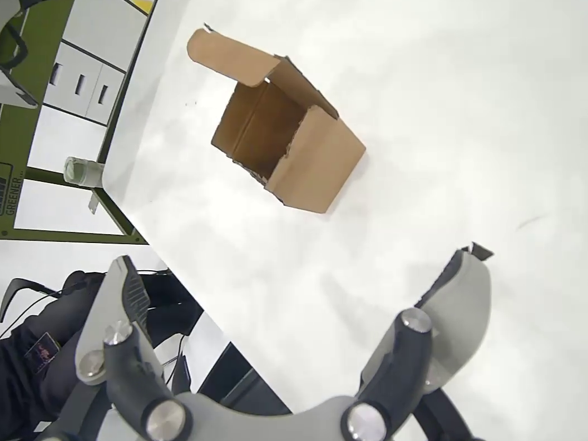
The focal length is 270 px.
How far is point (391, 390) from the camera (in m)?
0.062
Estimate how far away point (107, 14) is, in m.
1.374
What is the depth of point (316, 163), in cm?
21.8
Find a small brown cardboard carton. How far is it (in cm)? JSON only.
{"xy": [277, 127], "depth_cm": 26.0}
